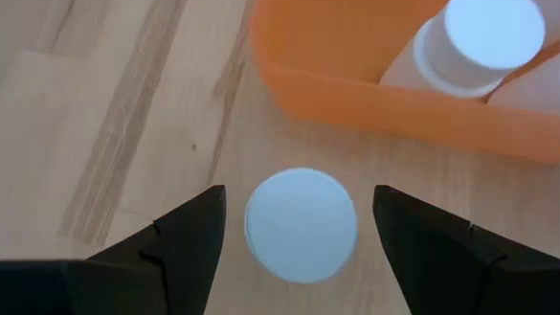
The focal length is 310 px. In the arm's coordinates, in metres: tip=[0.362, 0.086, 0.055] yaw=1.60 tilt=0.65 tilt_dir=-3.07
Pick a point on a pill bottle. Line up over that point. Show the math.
Pill bottle: at (302, 224)
Going straight down, the gripper lands at: (298, 197)
Offset right in the picture ≈ 0.001 m
Offset up in the picture ≈ -0.010 m
Picture right, in the arm's axes = (cos(yaw), sin(yaw)) = (cos(1.60), sin(1.60)) = (-0.029, 1.000)
Picture up, in the arm's axes = (-sin(yaw), cos(yaw)) = (-1.000, -0.029)
Move = offset right × picture right + offset up × picture up = 0.001 × (-0.029, 1.000) + (-0.010) × (-1.000, -0.029) = (0.010, 0.001) m
New position = tip + move = (0.362, 0.086) + (0.010, 0.001) = (0.372, 0.087) m
Distance to move = √(0.010² + 0.001²) = 0.010 m
Already lined up (within 0.02 m)? 0.010 < 0.02, so yes
